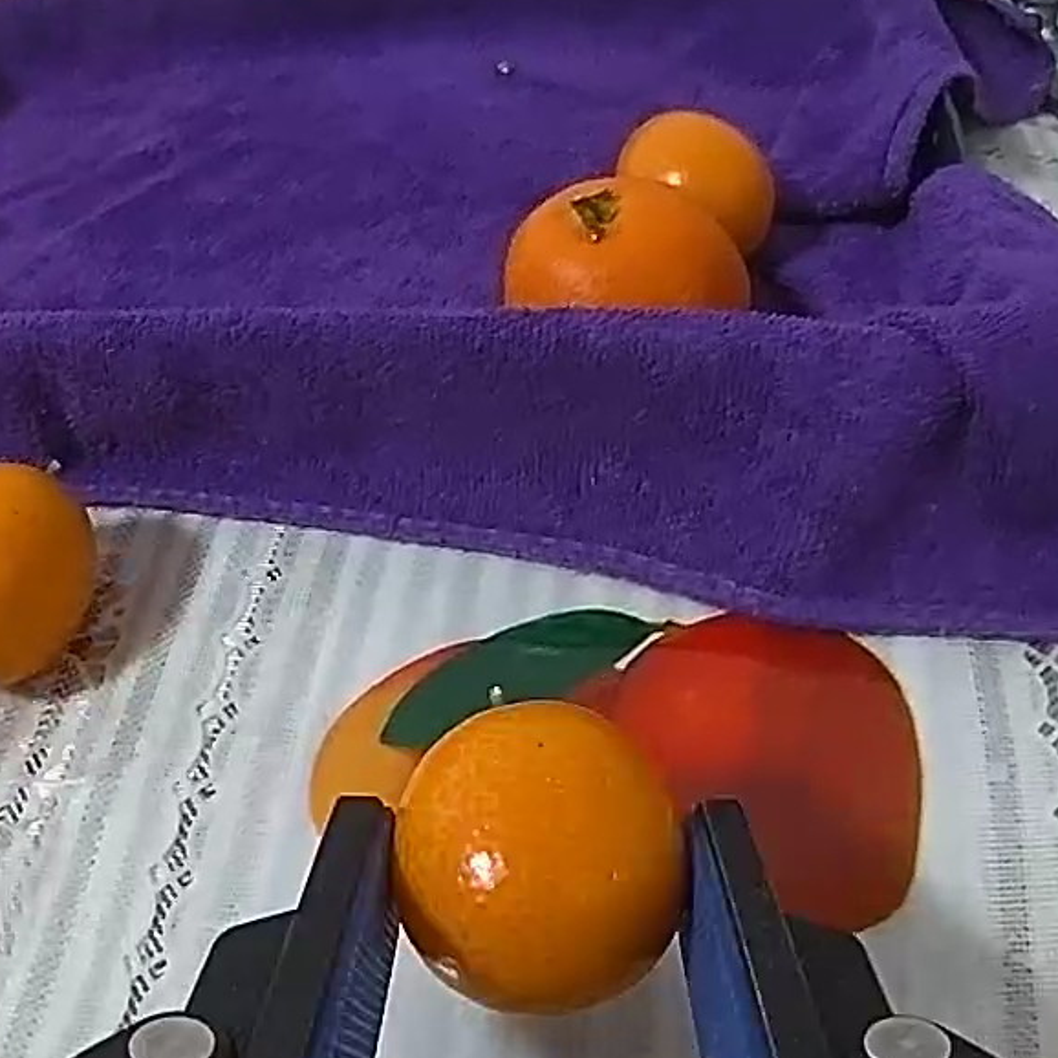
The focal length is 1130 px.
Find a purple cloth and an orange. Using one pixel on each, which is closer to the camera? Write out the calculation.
Purple cloth: at (226, 194), depth ≈ 26.6 cm
Orange: at (540, 872), depth ≈ 9.9 cm
Comparison: 9.9 < 26.6
Answer: orange
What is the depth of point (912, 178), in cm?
21.9
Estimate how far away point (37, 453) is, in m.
0.189
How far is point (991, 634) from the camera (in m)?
0.157
